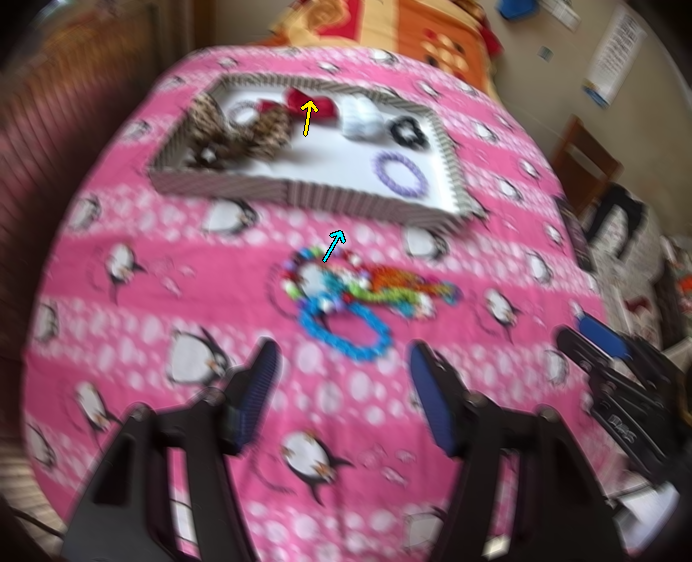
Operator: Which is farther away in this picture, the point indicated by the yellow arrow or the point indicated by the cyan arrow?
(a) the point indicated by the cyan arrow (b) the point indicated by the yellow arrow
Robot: b
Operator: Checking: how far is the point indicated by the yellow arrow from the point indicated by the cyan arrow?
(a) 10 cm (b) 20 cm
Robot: b
